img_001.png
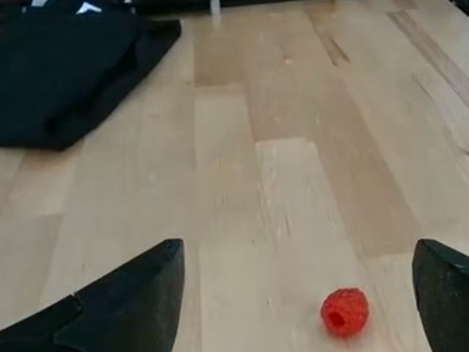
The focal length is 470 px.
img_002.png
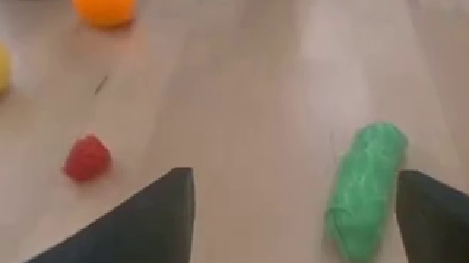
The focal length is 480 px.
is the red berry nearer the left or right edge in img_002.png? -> left
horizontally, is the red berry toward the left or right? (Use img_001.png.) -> right
